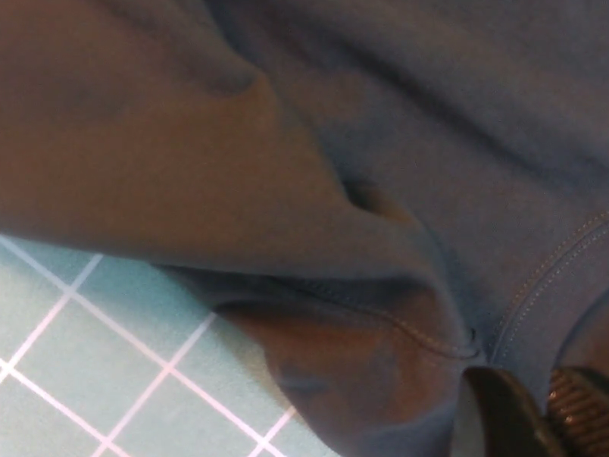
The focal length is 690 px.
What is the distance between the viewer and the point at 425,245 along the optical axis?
257mm

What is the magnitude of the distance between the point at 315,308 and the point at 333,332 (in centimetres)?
1.1

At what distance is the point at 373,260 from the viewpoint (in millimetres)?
252

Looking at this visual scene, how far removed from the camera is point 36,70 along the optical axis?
0.25 meters

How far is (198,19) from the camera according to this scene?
9.89 inches

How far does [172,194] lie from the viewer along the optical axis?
25.3cm

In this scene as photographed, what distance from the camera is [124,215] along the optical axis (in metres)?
0.25

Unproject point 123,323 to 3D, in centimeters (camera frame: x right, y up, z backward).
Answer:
(-7.1, -3.8, -26.8)

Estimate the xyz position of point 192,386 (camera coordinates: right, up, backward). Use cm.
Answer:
(-4.4, -6.3, -27.0)

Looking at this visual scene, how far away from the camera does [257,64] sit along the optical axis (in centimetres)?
25.3

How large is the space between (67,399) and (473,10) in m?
0.21

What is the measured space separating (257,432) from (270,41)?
151mm

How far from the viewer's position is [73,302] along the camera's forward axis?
0.875ft

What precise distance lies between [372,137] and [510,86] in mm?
53

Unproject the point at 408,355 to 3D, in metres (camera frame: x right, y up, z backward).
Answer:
(0.038, -0.047, -0.253)

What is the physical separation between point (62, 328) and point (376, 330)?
0.12 meters

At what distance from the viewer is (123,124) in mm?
252
